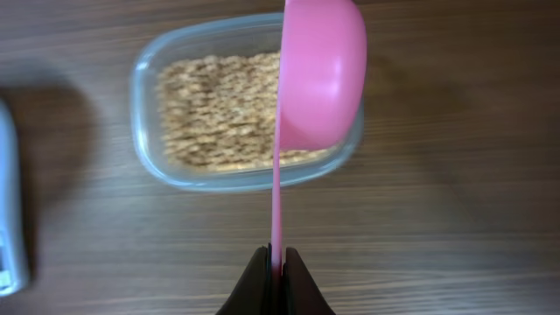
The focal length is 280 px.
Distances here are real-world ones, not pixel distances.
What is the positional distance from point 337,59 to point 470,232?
0.238 m

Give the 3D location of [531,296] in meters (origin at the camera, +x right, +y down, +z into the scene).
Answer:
(0.221, 0.121, 0.245)

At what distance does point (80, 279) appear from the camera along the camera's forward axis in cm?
27.2

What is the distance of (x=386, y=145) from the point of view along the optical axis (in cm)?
26.0

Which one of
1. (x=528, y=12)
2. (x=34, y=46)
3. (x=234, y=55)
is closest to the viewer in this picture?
(x=234, y=55)

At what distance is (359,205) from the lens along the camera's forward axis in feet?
0.849

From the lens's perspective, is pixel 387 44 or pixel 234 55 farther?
pixel 387 44

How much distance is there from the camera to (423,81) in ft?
0.856

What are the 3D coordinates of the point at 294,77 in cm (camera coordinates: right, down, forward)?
(0.6, -2.8, 9.9)

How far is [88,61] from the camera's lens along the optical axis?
0.285 metres

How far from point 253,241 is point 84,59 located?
248 millimetres

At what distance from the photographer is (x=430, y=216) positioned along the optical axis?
254mm

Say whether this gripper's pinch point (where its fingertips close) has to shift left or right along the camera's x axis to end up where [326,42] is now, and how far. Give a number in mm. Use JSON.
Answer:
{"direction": "right", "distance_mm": 17}

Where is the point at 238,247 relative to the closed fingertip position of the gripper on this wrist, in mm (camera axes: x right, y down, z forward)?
(-36, 49, 169)

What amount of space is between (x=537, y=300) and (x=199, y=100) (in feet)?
1.104

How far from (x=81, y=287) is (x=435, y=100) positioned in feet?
1.245

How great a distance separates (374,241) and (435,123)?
0.397ft

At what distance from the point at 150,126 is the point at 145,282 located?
0.157 m

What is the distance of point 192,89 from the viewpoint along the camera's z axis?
0.232 m

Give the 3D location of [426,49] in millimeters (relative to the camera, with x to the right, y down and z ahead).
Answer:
(139, -100, 262)

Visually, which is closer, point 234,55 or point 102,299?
point 234,55

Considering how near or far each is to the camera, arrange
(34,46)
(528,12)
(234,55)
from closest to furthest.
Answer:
(234,55), (528,12), (34,46)

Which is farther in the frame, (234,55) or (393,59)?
(393,59)

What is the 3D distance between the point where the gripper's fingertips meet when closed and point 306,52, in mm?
72

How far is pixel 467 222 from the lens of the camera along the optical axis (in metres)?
0.251

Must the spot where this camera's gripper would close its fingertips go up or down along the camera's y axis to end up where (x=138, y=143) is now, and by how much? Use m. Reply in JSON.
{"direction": "up", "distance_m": 0.044}

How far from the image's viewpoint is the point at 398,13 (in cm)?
26.6
